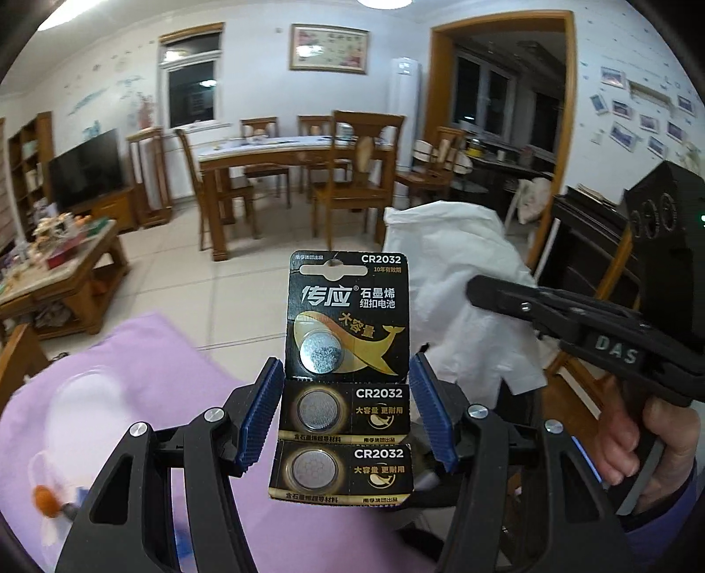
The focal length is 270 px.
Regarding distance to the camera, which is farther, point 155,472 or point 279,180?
point 279,180

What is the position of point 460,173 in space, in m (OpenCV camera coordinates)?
(1.145, -1.229, 2.375)

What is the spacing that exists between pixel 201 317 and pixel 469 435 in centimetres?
156.2

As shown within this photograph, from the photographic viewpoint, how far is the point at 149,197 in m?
2.419

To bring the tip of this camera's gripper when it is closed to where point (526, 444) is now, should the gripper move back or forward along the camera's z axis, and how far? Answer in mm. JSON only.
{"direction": "back", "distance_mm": 72}

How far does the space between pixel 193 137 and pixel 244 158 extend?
1924mm

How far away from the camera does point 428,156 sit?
261.1 centimetres

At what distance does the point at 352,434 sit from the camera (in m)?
0.108

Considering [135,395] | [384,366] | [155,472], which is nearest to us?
[155,472]

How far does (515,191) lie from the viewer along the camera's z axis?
277.2 cm

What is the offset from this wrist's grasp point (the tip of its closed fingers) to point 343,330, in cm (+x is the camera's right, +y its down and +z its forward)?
(-0.1, -1.8, 0.1)

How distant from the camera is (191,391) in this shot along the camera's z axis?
0.225 m

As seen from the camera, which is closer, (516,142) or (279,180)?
(279,180)

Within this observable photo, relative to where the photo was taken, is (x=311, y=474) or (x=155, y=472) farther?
(x=311, y=474)

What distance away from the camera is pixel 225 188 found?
6.877 feet

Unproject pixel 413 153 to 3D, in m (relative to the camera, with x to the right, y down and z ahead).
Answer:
(0.847, -1.787, 3.015)

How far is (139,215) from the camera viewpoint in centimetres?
230.5

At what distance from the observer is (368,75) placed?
2.620m

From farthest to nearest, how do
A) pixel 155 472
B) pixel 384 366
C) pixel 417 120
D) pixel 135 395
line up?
pixel 417 120 → pixel 135 395 → pixel 384 366 → pixel 155 472

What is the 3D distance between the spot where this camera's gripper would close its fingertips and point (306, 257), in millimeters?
61

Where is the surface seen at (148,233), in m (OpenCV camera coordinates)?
(-2.095, -0.656, 2.264)

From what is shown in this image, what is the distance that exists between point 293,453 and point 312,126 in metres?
3.500

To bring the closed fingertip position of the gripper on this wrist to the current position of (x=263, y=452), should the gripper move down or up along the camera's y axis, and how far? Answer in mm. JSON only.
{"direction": "down", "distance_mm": 93}

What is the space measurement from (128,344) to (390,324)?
0.331m

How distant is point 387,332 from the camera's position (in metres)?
0.129

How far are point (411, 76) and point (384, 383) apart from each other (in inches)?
142.76

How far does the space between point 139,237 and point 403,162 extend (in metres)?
3.249
